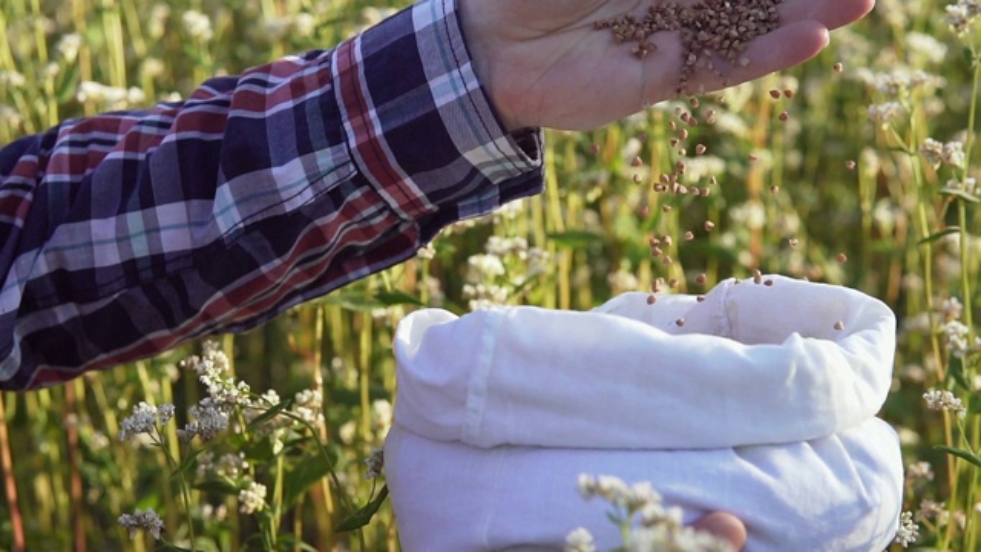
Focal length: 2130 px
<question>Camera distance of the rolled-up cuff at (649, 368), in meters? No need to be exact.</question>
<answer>1.07 m or so.</answer>
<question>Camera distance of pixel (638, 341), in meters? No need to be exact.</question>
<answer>1.07 m or so.</answer>
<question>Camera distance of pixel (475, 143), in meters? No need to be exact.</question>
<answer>1.26 m or so.</answer>
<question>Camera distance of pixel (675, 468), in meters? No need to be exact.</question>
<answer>1.06 m or so.</answer>
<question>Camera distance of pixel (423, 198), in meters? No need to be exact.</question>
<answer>1.30 m or so.</answer>
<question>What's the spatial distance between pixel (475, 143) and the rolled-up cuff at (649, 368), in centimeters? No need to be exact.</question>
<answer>~25 cm</answer>
